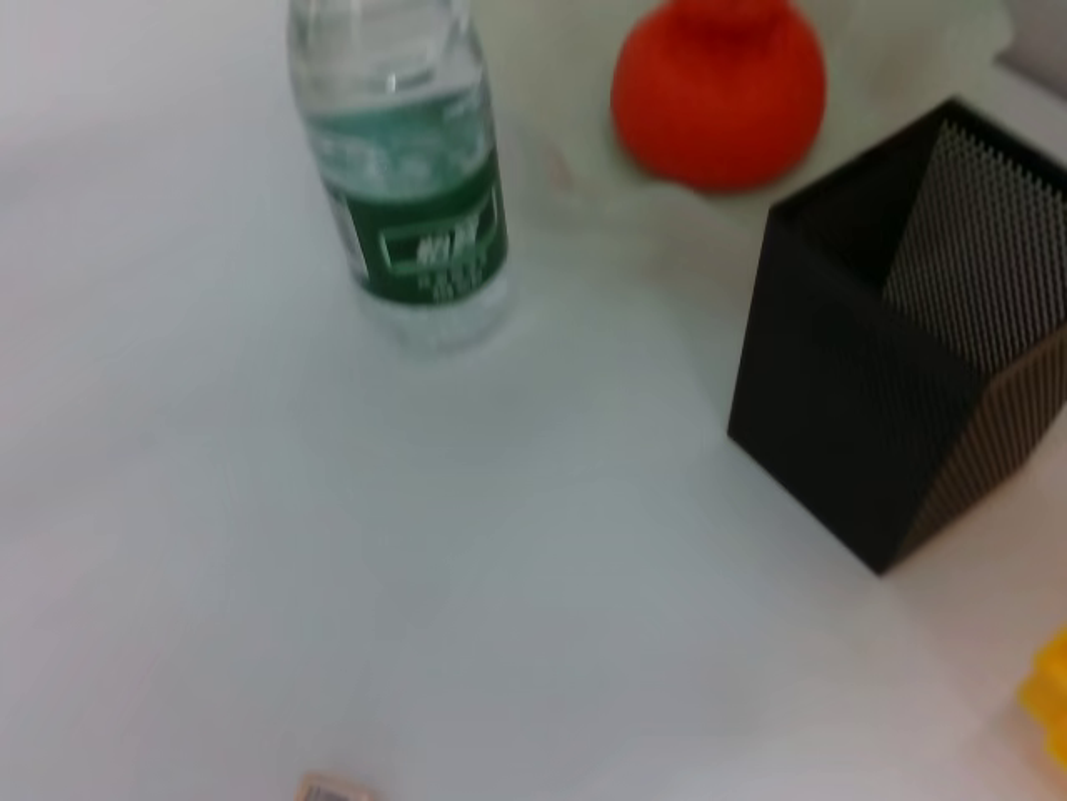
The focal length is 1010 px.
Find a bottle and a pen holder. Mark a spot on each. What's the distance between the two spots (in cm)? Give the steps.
Bottle: at (390, 87), depth ≈ 28.9 cm
Pen holder: at (902, 382), depth ≈ 25.3 cm
Difference across the image ≈ 15.8 cm
Depth difference = 28.9 − 25.3 = 3.6 cm
Distance = √(difference across the image² + depth difference²) = √(15.8² + 3.6²) = 16.2 cm
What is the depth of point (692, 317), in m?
0.384
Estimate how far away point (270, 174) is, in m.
0.444
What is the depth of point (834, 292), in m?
0.256
